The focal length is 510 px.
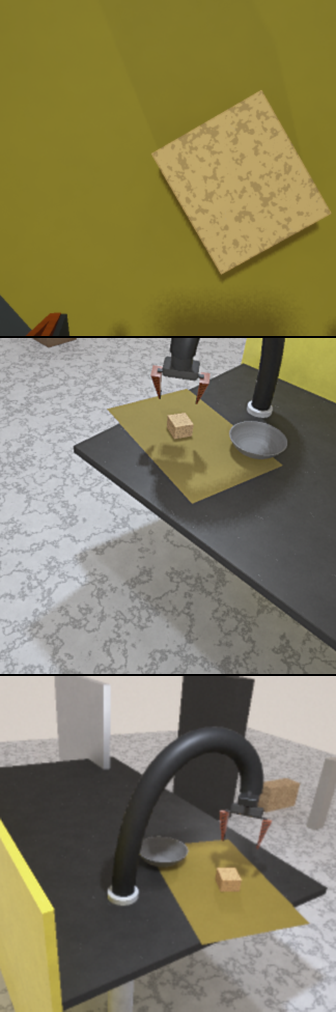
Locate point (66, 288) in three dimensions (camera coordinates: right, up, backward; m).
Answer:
(-0.060, -0.072, -0.305)

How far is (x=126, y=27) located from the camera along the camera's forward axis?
11.49 inches

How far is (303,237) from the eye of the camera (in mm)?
294

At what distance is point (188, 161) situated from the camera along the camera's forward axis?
25.0 cm

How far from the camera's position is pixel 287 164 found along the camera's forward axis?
0.810 ft

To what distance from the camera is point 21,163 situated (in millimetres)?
301

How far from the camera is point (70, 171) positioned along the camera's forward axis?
300 millimetres

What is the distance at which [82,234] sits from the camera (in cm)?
30.2

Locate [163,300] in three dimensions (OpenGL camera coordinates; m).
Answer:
(-0.003, -0.078, -0.302)

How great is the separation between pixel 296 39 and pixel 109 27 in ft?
0.347

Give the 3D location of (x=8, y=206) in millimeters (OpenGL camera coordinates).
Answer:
(-94, -23, -304)

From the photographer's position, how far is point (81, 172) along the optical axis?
29.9 cm

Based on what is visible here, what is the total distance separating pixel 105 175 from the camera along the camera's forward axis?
0.980ft
